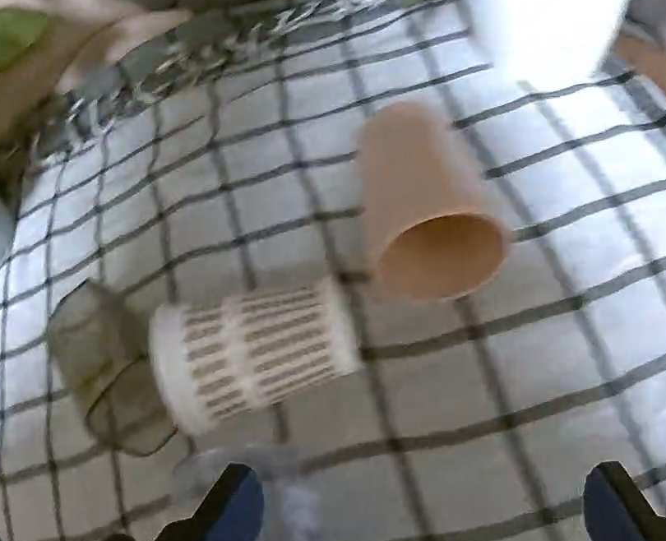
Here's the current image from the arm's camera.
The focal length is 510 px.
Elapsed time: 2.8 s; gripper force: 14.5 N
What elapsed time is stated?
2.8 s
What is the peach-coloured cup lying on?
The peach-coloured cup is lying on a white cloth with dark grid lines.
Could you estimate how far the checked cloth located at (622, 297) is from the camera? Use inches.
10.0 inches
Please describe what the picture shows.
The picture shows several cup-shaped items, some lying on their sides, on a white cloth with dark grid lines, with the tips of a gripper at the lower edge.
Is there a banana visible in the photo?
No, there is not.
